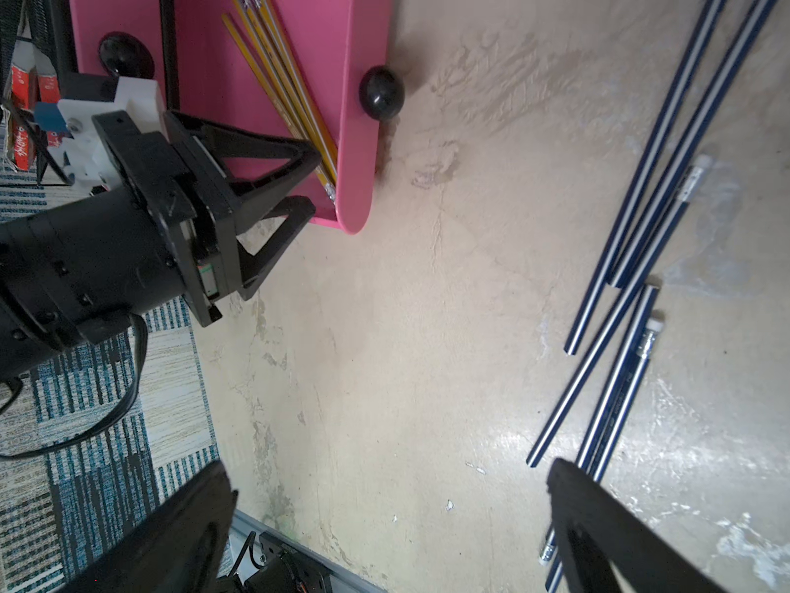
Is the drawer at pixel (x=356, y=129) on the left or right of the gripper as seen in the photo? Left, judging by the image.
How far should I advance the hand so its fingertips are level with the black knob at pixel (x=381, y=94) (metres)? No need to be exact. 0.18 m along the approach axis.
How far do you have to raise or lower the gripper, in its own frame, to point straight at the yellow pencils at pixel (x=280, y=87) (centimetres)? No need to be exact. Move the gripper 11 cm up.
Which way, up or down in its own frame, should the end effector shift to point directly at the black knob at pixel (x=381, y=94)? It's up in the gripper's frame.
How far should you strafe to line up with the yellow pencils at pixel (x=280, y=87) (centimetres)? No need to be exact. Roughly 9 cm left.
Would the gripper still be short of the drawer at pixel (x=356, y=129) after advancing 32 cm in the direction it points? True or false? false
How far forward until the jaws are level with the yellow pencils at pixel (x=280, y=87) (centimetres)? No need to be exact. 25 cm ahead.
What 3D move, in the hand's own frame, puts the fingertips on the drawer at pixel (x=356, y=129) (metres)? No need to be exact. It's 0.02 m left, 0.08 m up and 0.19 m forward.
